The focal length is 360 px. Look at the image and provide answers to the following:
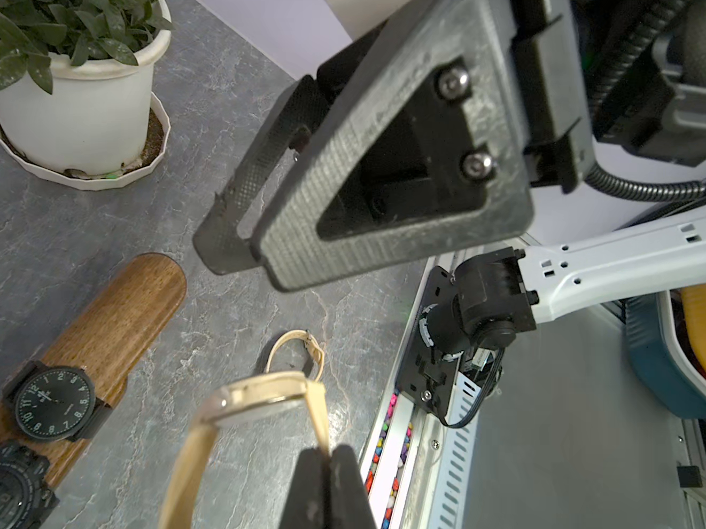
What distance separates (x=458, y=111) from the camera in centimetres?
7.8

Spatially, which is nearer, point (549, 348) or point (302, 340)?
point (302, 340)

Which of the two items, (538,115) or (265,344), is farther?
(265,344)

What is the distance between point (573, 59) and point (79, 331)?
11.07 inches

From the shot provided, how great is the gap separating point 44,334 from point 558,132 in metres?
0.371

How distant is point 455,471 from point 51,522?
37.9cm

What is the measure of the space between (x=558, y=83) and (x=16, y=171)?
0.448 meters

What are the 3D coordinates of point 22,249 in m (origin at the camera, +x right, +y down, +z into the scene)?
(-0.300, -0.013, 0.296)

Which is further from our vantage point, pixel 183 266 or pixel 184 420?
pixel 183 266

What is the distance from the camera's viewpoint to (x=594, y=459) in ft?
1.760

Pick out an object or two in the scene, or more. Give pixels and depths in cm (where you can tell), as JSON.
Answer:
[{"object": "beige watch", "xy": [260, 393]}, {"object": "stand", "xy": [132, 310], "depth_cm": 24.7}]

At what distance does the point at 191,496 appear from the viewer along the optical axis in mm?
83

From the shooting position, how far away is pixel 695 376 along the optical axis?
0.599 m

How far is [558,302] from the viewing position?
13.81 inches

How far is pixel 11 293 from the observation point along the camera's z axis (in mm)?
279

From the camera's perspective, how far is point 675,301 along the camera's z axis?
0.678 metres

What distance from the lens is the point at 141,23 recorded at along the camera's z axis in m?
0.273

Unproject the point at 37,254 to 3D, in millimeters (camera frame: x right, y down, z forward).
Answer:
(-290, -9, 300)
